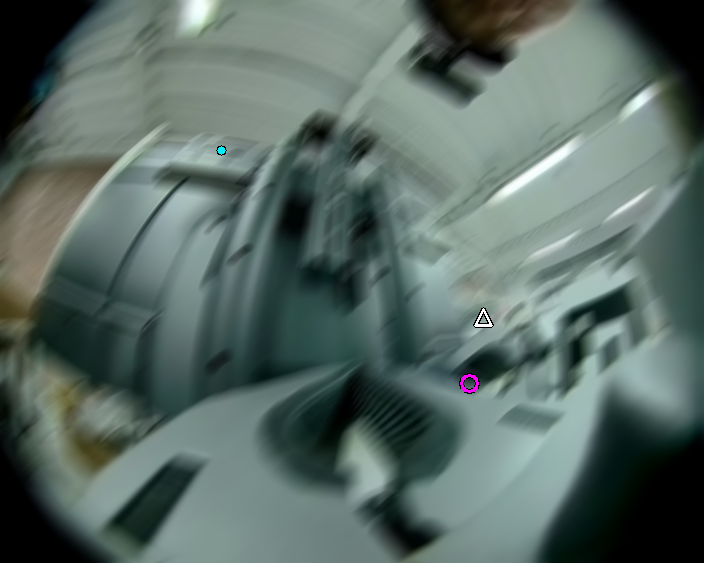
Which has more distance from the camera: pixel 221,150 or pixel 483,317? Pixel 483,317.
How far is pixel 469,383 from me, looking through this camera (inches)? 4.9 inches.
